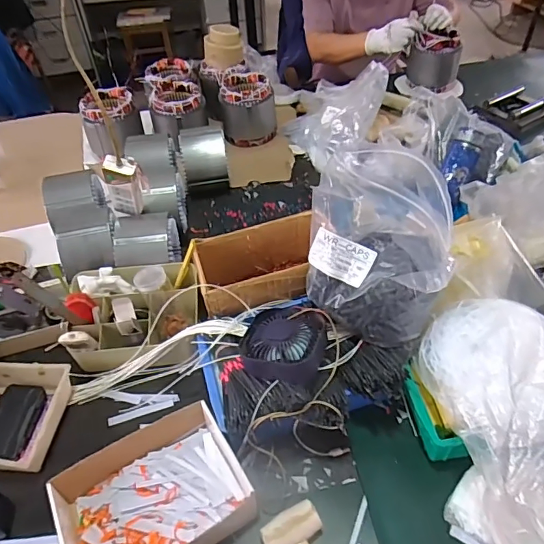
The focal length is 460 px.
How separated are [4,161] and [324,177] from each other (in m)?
1.058

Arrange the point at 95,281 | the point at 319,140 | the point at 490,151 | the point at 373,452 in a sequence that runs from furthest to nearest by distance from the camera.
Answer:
the point at 319,140 → the point at 490,151 → the point at 95,281 → the point at 373,452

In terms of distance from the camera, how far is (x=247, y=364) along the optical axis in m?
0.706

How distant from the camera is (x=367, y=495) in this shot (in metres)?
0.685

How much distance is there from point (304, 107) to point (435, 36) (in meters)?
0.478

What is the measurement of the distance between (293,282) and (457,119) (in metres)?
0.692

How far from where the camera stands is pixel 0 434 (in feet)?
2.495

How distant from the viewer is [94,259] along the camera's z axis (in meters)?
0.916

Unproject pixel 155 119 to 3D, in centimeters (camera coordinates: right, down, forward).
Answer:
(-33.0, -43.1, 130.8)

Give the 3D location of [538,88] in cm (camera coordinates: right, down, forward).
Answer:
(96.4, -66.5, 167.4)

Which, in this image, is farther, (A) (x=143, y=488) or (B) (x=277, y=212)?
(B) (x=277, y=212)

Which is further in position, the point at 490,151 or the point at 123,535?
the point at 490,151

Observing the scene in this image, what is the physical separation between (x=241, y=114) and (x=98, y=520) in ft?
3.445

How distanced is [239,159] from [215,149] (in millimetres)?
210

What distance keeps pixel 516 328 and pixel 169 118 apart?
3.352ft

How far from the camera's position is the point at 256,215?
1.157m

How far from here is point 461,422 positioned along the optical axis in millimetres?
615

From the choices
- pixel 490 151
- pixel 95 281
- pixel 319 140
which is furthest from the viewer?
pixel 319 140

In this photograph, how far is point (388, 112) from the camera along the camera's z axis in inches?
55.61

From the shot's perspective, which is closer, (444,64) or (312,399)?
(312,399)

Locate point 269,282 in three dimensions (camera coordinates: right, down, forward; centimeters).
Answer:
(-0.5, 1.9, 82.0)

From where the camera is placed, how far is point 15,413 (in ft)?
2.565

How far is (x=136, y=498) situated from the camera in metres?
0.672
